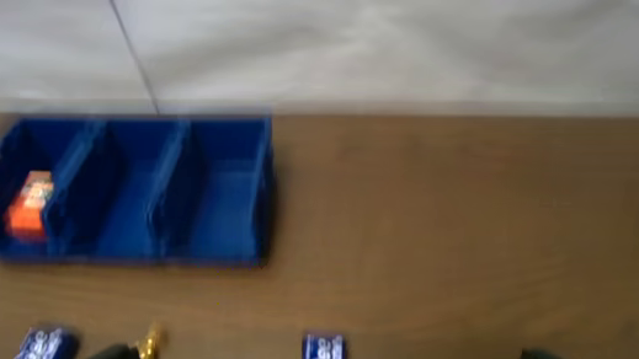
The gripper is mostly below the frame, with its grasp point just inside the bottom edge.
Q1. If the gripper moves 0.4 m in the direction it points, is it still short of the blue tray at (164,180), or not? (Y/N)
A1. N

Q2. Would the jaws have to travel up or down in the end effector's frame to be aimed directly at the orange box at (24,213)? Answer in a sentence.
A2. In the gripper frame, the vertical direction toward the orange box at (24,213) is down.

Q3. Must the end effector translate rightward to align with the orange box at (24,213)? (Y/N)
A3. N

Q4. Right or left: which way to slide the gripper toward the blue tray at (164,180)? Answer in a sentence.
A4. Aligning the TCP with the blue tray at (164,180) requires a shift to the left.

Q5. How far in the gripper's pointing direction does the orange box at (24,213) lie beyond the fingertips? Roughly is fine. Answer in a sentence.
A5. Ignoring sideways offset, the orange box at (24,213) is ahead of the fingertips along the approach axis by 0.29 m.

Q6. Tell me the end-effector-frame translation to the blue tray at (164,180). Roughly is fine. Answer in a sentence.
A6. Measured from the fingertips in gripper coordinates, the blue tray at (164,180) lies 0.17 m to the left, 0.07 m down and 0.29 m forward.

